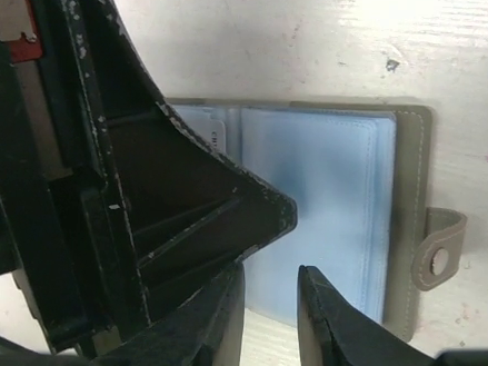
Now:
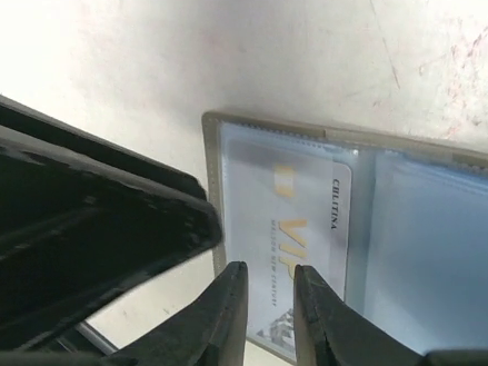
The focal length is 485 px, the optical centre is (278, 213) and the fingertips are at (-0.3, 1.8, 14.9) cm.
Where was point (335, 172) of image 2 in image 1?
[212, 127]
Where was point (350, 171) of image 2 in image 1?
[223, 124]
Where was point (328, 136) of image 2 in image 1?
[205, 102]
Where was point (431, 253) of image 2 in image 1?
[283, 170]
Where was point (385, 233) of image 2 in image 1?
[251, 164]
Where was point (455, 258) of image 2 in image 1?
[298, 170]
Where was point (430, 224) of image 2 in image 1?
[280, 150]
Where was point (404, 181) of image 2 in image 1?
[260, 123]
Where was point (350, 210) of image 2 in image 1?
[226, 153]
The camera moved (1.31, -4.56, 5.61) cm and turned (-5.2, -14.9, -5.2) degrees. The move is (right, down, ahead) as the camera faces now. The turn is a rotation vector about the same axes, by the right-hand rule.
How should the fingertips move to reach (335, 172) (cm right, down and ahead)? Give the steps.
In image 1: (212, 127)
Lens distortion: small
Without the rotation = (212, 127) rotated by (5.2, 14.9, 5.2) degrees = (349, 80)
Parallax in y = 80 - 172 = -92 px
Pixels from centre = 80 - 213 = -133 px
Depth = (focal length · move down - pixels from centre · move ahead) / parallax = (485 · (-4.56) - (-133) · 5.61) / (-92) = (-2211.6 - (-746.13)) / (-92) = -1465.47 / (-92) = 15.9 cm
Right of the camera = (x - centre x) · depth / focal length = (335 - 278) · 15.9 / 485 = 1.9 cm
Down from the camera = (y - centre y) · depth / focal length = (172 - 213) · 15.9 / 485 = -1.3 cm
Offset = (right, down, depth) - fingertips = (1.9, -1.3, 15.9) - (-0.3, 1.8, 14.9) = (2.2, -3.1, 1.0) cm
If I closed now, would that point be between the fingertips? no
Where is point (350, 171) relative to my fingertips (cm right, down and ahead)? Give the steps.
In image 1: (223, 124)
Lens distortion: small
Without the rotation = (223, 124) rotated by (5.2, 14.9, 5.2) degrees = (361, 78)
Parallax in y = 78 - 171 = -93 px
Pixels from centre = 78 - 213 = -135 px
Depth = (focal length · move down - pixels from centre · move ahead) / parallax = (485 · (-4.56) - (-135) · 5.61) / (-93) = (-2211.6 - (-757.35)) / (-93) = -1454.25 / (-93) = 15.6 cm
Right of the camera = (x - centre x) · depth / focal length = (350 - 278) · 15.6 / 485 = 2.3 cm
Down from the camera = (y - centre y) · depth / focal length = (171 - 213) · 15.6 / 485 = -1.4 cm
Offset = (right, down, depth) - fingertips = (2.3, -1.4, 15.6) - (-0.3, 1.8, 14.9) = (2.6, -3.2, 0.7) cm
If I closed now, would that point be between the fingertips? no
